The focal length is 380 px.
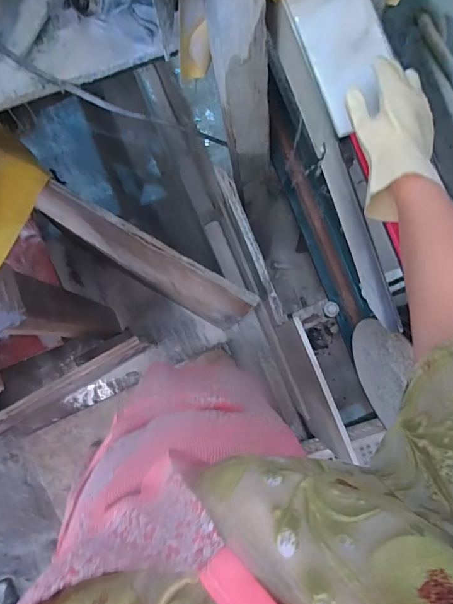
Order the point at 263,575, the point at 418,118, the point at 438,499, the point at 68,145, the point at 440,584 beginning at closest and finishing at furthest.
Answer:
the point at 440,584
the point at 263,575
the point at 438,499
the point at 418,118
the point at 68,145

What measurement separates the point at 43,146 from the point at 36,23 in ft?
2.604

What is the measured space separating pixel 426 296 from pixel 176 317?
3.110 ft

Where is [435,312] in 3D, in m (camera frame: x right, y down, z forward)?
(0.177, 0.010, 0.328)

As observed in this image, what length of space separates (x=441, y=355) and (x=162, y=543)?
0.227 metres

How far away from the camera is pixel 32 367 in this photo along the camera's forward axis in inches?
47.54

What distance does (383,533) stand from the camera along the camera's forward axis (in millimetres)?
169

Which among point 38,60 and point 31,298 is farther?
point 31,298

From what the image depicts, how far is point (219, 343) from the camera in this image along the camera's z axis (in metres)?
1.216

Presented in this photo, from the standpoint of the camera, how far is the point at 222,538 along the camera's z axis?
18.7 centimetres

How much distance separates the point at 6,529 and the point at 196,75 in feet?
4.405

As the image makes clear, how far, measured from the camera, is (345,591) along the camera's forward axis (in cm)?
14.7

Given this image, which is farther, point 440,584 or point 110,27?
point 110,27

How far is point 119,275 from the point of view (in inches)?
47.76

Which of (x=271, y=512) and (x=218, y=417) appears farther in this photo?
(x=218, y=417)

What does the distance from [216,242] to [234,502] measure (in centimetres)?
92.9

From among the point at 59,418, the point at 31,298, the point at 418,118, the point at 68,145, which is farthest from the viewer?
the point at 68,145

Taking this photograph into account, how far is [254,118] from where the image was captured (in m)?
0.672

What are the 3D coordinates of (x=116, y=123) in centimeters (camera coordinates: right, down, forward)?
(-37.1, -58.7, 133.3)

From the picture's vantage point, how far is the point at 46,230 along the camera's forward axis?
1160 mm

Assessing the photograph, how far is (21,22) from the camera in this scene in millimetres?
553

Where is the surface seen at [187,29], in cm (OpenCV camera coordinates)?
(-5.6, -37.6, 57.3)

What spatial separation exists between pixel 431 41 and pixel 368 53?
0.881m
